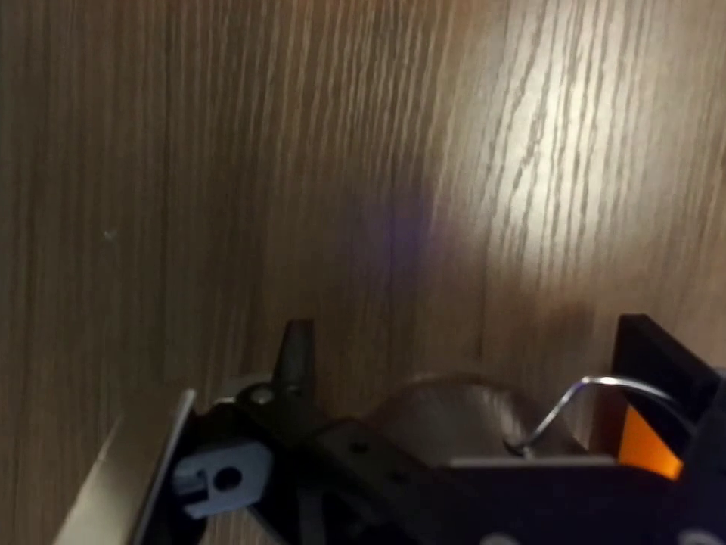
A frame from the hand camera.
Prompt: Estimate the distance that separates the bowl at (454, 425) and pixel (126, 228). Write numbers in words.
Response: Twelve centimetres.

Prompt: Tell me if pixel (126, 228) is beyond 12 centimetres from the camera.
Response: Yep.

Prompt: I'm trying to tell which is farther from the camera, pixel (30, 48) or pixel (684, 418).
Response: Pixel (30, 48).

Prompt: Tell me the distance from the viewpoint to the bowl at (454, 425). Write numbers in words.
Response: Eighteen centimetres.

